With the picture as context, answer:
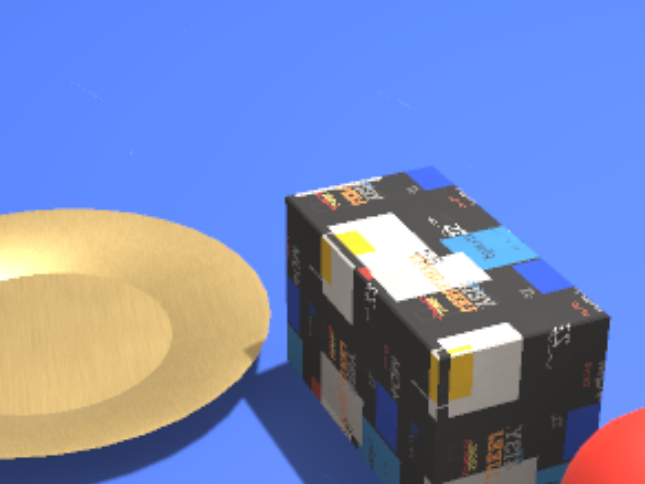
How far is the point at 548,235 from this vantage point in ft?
2.331

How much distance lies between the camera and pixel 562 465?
0.529 metres

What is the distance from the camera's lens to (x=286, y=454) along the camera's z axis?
0.563 m

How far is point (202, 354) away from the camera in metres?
0.602

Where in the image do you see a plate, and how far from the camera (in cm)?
[36,332], 62.8 cm

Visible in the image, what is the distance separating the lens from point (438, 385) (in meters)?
0.488

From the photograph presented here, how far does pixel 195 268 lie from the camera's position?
25.97 inches

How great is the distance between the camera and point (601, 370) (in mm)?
516
